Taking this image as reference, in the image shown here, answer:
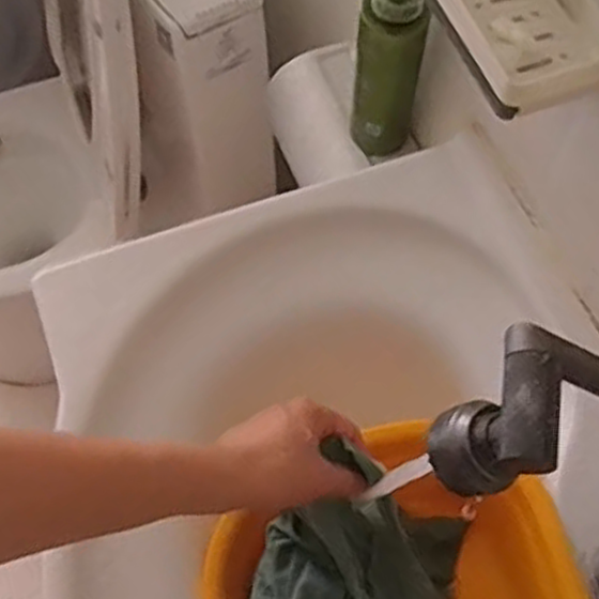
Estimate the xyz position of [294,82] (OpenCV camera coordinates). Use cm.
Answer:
(-0.4, -25.5, 98.6)

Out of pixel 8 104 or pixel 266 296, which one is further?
pixel 8 104

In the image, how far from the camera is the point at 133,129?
3.647 feet

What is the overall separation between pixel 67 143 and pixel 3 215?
0.17m

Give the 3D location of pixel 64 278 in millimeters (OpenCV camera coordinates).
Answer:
(-198, -17, 708)

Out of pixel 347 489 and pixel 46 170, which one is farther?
pixel 46 170

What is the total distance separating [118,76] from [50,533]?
0.74 metres

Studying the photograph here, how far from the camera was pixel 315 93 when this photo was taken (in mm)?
992

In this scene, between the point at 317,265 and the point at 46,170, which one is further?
the point at 46,170

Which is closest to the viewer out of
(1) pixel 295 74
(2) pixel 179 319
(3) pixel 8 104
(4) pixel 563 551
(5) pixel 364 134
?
(4) pixel 563 551

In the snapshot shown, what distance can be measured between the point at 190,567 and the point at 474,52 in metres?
0.42

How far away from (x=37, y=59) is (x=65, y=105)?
20.8cm

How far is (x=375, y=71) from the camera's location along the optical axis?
80.2 cm

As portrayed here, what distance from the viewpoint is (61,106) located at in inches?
55.96

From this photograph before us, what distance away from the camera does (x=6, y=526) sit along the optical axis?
1.294ft

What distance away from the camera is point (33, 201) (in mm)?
1461

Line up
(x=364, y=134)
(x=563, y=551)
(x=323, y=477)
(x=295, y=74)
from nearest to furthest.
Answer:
(x=323, y=477), (x=563, y=551), (x=364, y=134), (x=295, y=74)

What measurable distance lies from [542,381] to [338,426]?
19.0 cm

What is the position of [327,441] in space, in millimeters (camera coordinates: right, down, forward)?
(19, 93, 530)

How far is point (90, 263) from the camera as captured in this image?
0.71 metres

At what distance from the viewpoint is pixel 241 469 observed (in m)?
0.46

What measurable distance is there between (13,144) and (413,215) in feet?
3.00

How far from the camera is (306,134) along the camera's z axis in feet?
3.33
